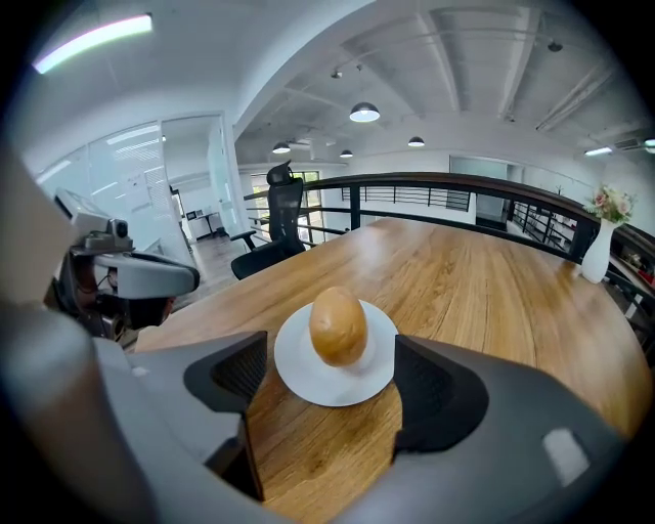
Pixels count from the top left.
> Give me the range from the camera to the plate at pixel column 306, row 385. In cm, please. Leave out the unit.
13.1
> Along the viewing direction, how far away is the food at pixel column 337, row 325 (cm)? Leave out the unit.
13.2
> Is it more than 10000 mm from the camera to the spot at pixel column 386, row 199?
no
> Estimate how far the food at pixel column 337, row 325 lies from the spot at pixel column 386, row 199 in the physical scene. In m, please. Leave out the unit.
6.824
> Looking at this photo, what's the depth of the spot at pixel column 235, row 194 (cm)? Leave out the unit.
212.4
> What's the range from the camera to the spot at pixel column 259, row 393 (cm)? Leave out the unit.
12.8
